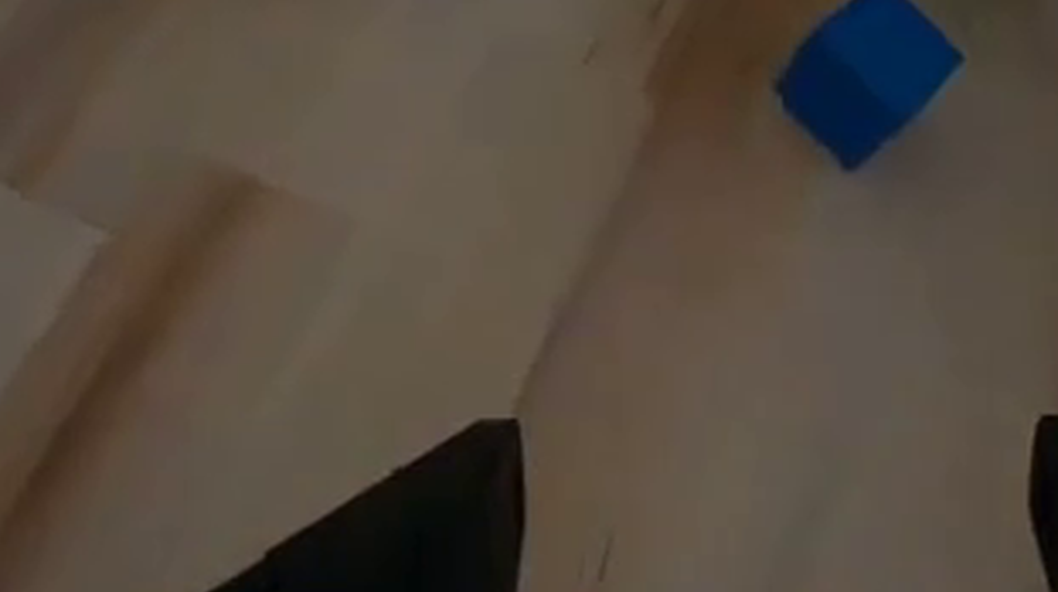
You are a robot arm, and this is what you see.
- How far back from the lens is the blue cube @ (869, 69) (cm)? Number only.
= 26.7
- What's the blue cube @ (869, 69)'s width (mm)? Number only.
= 41
